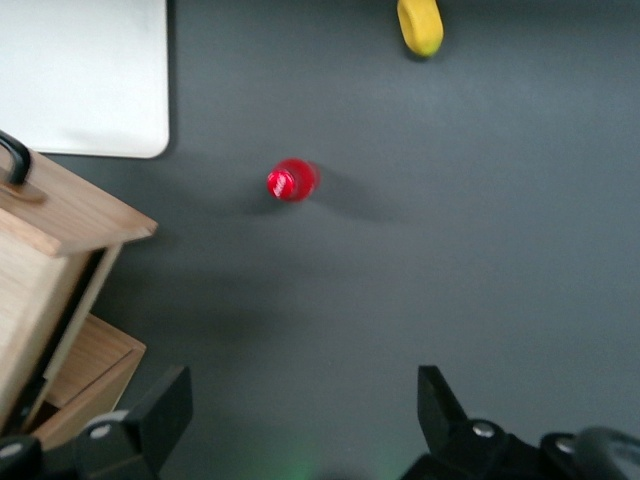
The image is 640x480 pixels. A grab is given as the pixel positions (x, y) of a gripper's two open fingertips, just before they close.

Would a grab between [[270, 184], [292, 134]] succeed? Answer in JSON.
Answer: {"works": false, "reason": "finger_hits_object"}

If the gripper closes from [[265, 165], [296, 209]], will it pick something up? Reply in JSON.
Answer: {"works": true}

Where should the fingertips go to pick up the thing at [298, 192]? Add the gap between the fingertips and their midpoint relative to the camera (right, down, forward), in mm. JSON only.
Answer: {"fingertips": [[278, 207], [301, 157]], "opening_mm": 60, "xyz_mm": [-38, -64, 428]}

